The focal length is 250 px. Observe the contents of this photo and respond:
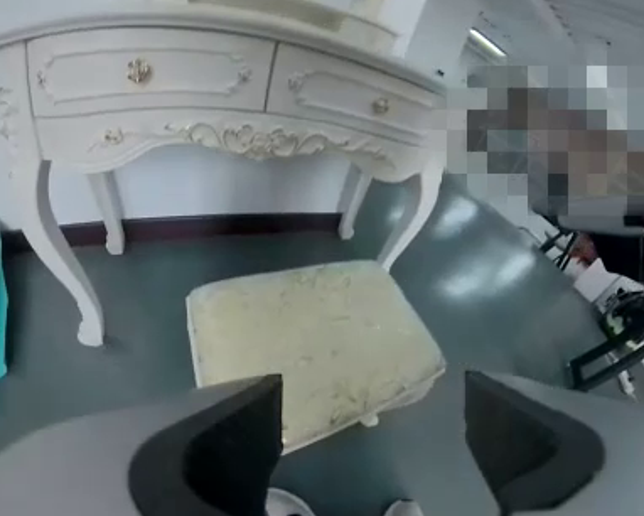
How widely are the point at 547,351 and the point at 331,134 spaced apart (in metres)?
1.48

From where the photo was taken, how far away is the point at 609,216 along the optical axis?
12.2 centimetres

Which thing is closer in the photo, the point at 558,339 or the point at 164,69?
the point at 164,69

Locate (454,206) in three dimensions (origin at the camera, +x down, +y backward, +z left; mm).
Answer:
(-478, -2089, -1197)

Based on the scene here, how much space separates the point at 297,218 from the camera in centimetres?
116.2

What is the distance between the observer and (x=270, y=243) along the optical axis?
112.0cm

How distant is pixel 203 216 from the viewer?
3.285 feet

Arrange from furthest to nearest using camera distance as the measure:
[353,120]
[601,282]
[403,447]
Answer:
[601,282]
[403,447]
[353,120]

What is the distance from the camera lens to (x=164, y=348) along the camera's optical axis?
2.327 ft

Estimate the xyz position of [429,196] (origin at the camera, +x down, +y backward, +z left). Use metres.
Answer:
(-0.177, -0.666, -0.300)

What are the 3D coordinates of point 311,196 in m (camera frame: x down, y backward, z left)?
(-0.268, -1.106, 0.052)

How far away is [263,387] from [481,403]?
0.07 meters

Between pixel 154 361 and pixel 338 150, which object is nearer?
pixel 338 150

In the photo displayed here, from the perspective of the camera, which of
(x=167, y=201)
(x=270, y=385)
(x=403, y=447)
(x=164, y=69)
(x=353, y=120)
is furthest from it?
(x=167, y=201)

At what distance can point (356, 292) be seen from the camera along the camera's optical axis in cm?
43.0

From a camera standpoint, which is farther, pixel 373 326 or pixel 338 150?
pixel 338 150

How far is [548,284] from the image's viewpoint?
1.49 metres

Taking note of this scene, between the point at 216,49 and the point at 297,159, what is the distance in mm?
649

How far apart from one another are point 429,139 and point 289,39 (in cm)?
37.0

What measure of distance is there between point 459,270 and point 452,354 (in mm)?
628

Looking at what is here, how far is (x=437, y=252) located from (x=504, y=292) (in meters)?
0.50

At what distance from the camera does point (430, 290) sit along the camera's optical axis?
119.0 cm

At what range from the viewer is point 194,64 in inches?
12.77
